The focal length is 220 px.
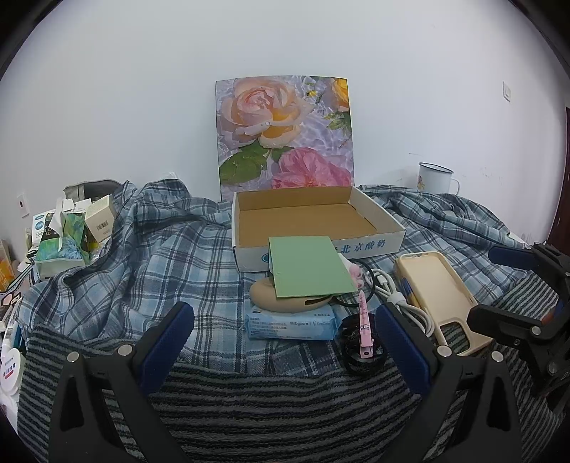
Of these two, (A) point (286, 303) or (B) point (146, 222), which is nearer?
(A) point (286, 303)

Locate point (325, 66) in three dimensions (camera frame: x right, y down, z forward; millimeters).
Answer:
(95, -408, 389)

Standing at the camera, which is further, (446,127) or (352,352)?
(446,127)

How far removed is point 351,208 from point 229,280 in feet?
0.93

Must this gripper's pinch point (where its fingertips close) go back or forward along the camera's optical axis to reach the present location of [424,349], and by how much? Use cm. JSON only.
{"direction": "back", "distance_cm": 6.6}

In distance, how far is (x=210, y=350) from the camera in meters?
0.17

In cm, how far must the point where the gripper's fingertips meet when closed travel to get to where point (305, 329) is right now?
5.1

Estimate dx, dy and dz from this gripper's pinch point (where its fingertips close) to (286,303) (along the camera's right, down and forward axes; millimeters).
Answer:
(2, 15, 38)

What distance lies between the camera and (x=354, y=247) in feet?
0.89

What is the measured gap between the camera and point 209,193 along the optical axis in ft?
1.63

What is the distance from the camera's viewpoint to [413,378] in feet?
0.20

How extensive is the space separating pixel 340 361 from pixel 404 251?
21.0cm

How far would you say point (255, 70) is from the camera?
1.235 ft

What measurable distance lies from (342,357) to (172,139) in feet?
1.71

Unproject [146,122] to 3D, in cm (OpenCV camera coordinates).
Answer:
(-32.2, -27.5, 38.3)

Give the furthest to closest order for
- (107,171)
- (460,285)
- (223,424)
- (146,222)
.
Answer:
1. (107,171)
2. (146,222)
3. (460,285)
4. (223,424)

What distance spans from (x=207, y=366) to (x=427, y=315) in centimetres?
20.5

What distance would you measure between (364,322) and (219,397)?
123 millimetres

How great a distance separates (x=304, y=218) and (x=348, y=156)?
0.628 feet

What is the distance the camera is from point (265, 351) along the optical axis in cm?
16.3

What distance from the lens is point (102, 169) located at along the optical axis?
1.316 ft

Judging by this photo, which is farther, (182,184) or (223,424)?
(182,184)

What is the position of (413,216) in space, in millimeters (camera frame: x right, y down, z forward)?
(249, -47, 372)

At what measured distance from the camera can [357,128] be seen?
478mm

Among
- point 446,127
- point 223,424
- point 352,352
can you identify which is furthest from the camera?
point 446,127

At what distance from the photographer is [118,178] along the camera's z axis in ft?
1.40

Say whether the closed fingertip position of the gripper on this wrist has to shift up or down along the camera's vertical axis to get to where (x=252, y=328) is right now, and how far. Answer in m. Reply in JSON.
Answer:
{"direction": "down", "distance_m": 0.037}
